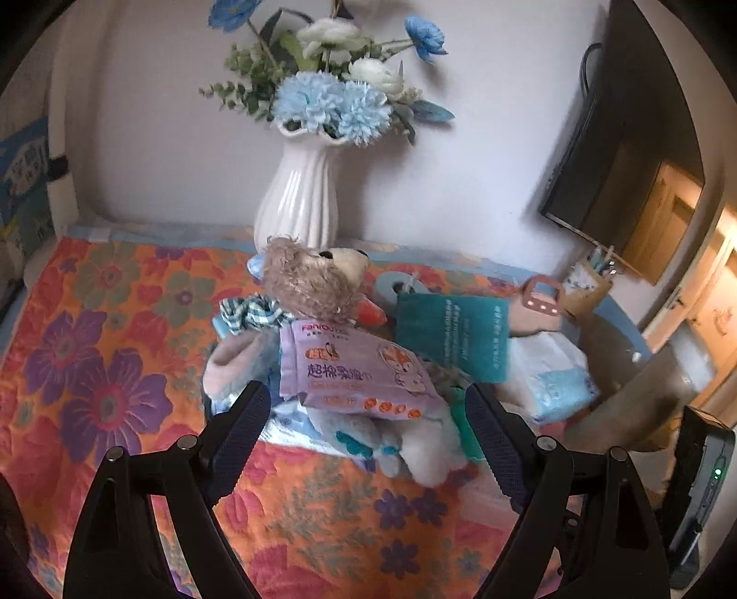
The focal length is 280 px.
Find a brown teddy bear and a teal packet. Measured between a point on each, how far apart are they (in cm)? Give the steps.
Brown teddy bear: at (313, 281), depth ≈ 11.8 cm
Teal packet: at (454, 341), depth ≈ 29.5 cm
Offset across the image ≈ 12.8 cm
Depth offset = 29.5 - 11.8 = 17.7 cm
Straight-line distance = √(offset across the image² + depth offset²) = √(12.8² + 17.7²) = 21.8 cm
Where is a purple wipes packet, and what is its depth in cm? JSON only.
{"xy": [355, 373], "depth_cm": 11.9}
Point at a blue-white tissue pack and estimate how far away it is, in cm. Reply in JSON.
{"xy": [553, 378], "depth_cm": 23.2}
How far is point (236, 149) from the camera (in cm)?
30.4
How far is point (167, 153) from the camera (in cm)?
27.2
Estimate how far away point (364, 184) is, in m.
0.387
